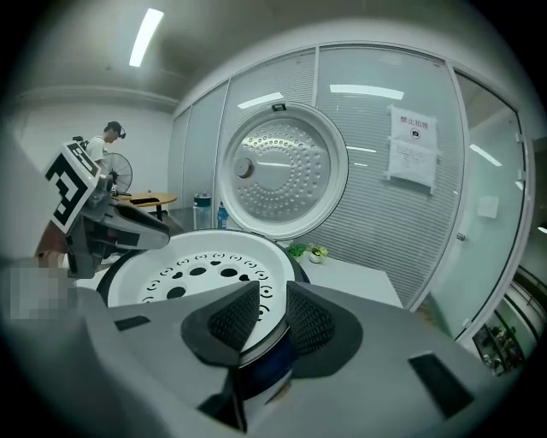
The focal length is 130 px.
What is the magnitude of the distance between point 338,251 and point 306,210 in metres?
0.779

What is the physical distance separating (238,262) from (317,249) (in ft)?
1.523

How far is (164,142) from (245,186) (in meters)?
3.449

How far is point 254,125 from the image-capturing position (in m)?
0.238

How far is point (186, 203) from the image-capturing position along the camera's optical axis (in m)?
1.985

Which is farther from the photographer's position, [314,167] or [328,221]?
[328,221]

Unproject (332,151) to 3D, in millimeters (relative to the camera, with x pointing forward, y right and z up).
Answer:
(184, 98, 108)

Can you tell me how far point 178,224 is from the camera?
239.4cm

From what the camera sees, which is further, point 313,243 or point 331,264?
point 313,243

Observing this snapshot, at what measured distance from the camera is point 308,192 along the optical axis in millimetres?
216

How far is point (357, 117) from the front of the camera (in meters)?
0.608

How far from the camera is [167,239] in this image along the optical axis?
0.157 m

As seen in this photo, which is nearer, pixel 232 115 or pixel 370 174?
pixel 370 174

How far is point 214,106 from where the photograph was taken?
129.3 centimetres

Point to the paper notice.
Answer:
[410,147]

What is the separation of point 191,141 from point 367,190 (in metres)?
2.389

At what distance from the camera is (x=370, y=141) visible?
1.993 ft

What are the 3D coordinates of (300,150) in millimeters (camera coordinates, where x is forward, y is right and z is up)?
(211, 52, 120)
